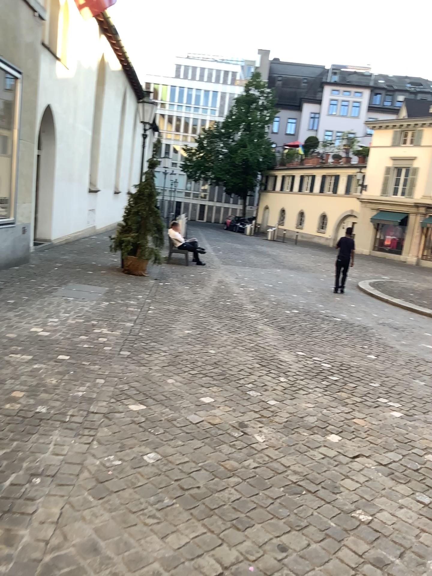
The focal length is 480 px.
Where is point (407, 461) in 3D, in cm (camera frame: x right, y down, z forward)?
(123, 115, 307)

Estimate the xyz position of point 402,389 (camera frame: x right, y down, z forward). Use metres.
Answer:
(1.81, 1.04, 4.62)

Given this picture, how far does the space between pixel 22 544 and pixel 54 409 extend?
1.39 metres

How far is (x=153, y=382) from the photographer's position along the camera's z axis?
4.07 metres

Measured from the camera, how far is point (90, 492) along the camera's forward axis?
235 centimetres

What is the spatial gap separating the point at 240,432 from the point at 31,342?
255 cm

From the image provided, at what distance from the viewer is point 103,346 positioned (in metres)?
4.93

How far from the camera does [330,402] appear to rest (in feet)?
13.2

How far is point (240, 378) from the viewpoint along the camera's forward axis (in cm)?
443

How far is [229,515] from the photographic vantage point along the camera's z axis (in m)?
2.30

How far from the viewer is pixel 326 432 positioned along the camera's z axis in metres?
3.42

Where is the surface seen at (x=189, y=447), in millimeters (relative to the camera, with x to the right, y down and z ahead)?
(-162, 1025, 2955)

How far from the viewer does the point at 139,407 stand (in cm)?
351

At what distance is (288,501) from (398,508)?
59cm

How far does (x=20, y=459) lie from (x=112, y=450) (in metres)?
0.50

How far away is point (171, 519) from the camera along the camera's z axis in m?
2.20
